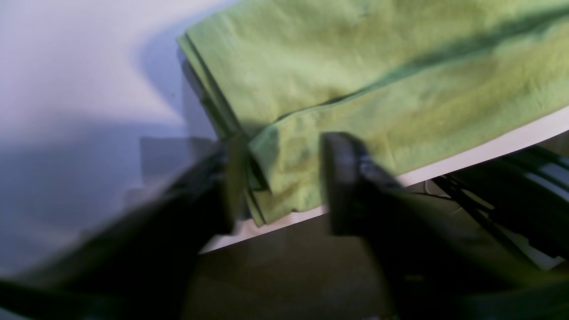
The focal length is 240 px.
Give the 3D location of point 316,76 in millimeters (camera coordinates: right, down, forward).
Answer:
(15, -49, 138)

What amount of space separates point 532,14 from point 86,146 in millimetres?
298

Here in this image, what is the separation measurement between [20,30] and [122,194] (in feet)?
0.369

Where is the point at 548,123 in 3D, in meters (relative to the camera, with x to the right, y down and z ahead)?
(0.210, -0.031, 0.192)

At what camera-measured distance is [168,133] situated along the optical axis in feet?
0.542

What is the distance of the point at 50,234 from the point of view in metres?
0.187

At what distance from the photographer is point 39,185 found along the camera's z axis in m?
0.171

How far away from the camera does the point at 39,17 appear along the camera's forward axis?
13.0cm

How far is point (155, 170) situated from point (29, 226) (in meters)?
0.113

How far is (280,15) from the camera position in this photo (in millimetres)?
129

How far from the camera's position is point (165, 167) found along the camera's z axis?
175mm

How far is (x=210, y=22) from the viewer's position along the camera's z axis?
0.416 ft

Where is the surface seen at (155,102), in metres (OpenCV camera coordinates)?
(-0.086, -0.039, 0.156)

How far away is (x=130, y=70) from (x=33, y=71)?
0.186ft

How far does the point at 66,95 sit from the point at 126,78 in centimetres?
3.9

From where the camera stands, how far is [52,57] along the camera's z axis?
0.139 meters

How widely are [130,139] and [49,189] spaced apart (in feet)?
0.248

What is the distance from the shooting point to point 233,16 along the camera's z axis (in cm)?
12.7
